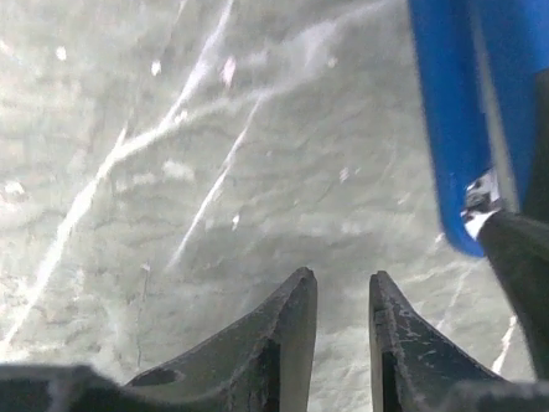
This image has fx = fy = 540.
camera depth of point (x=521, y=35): 0.132 m
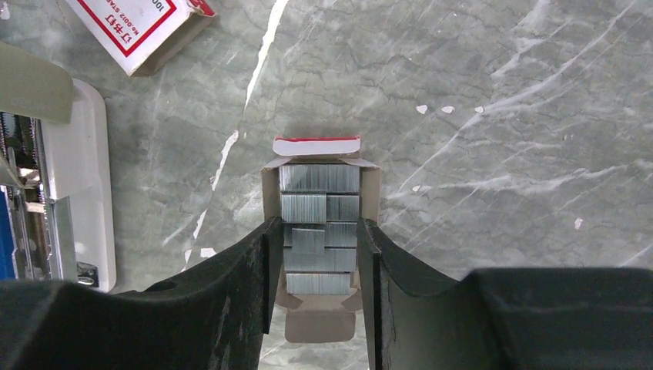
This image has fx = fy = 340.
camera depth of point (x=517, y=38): 0.132 m
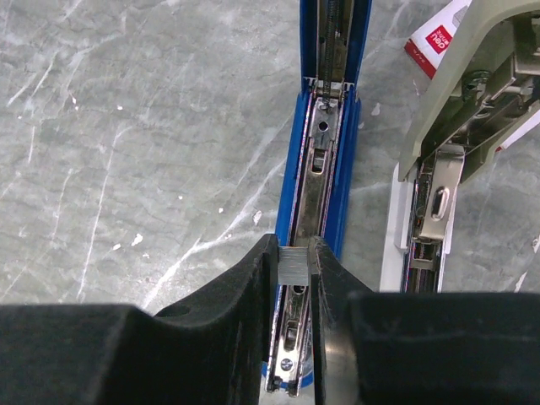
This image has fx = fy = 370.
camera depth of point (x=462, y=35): 0.085 m
